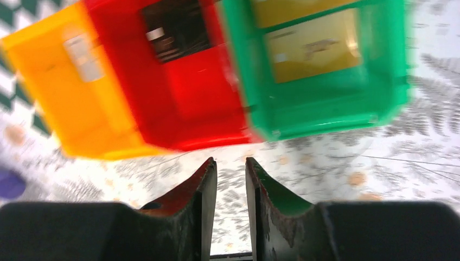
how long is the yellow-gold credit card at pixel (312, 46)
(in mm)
86 millimeters
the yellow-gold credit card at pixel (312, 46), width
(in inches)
2.1 inches
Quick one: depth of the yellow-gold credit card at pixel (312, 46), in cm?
23.8 centimeters
